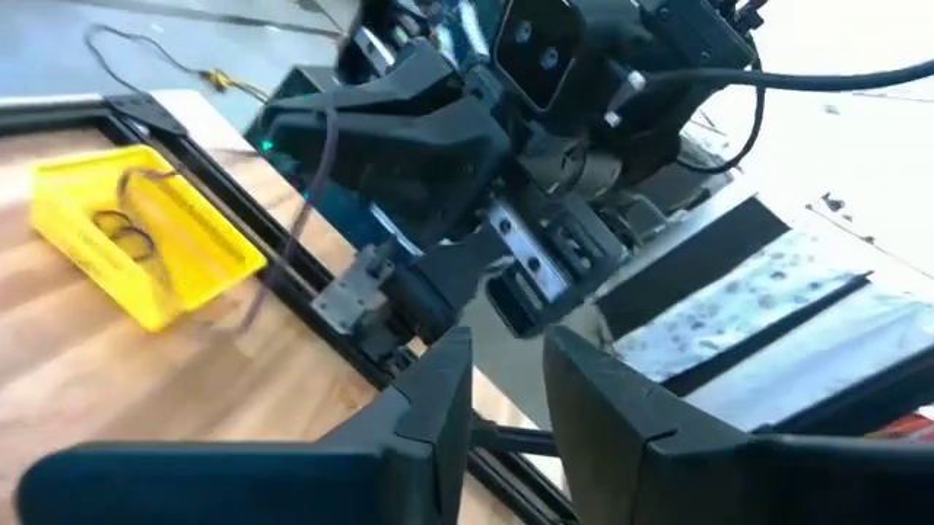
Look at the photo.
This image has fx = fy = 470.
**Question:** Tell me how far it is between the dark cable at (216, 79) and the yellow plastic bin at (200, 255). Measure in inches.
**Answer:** About 94.0 inches.

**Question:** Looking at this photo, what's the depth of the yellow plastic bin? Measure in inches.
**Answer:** About 18.1 inches.

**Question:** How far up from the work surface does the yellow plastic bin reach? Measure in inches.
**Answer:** About 2.1 inches.

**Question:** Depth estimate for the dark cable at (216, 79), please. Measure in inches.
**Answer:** About 94.3 inches.

